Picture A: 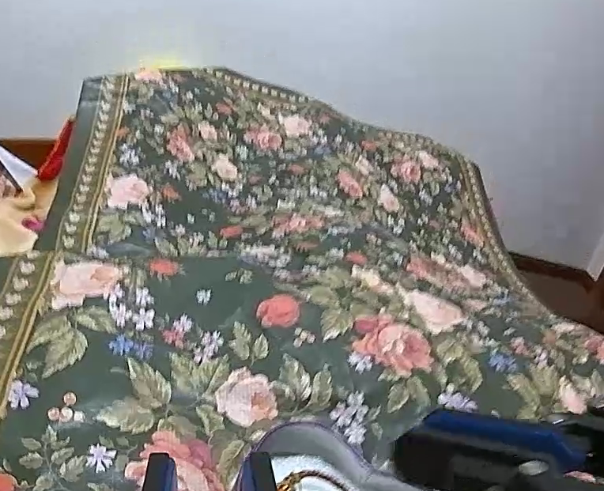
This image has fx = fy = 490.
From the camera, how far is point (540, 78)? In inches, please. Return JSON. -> {"estimate_in": 66.0}
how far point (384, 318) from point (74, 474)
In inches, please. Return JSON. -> {"estimate_in": 9.0}
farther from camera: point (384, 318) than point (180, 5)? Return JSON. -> {"estimate": false}
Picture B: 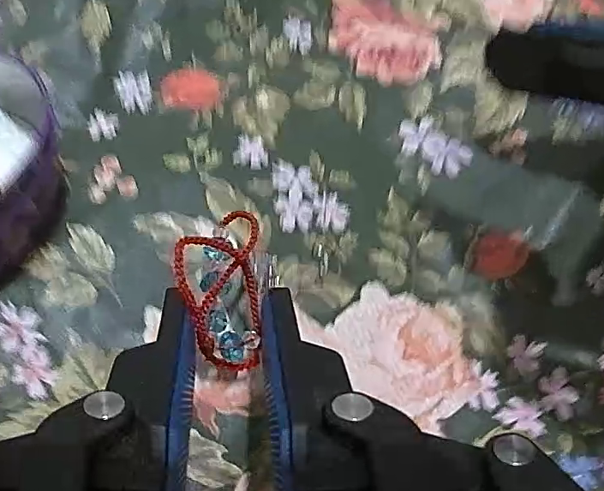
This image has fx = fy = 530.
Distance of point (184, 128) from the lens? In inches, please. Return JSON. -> {"estimate_in": 6.8}
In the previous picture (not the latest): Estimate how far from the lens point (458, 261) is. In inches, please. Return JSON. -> {"estimate_in": 29.5}
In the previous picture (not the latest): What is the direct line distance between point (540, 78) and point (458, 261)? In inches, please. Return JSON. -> {"estimate_in": 53.5}
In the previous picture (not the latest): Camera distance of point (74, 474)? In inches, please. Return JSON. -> {"estimate_in": 7.3}
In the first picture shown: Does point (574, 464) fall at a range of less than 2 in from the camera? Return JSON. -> {"estimate": false}
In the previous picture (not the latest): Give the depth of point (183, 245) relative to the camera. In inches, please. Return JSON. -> {"estimate_in": 20.1}
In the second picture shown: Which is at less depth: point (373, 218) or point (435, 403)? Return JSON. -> {"estimate": "point (435, 403)"}
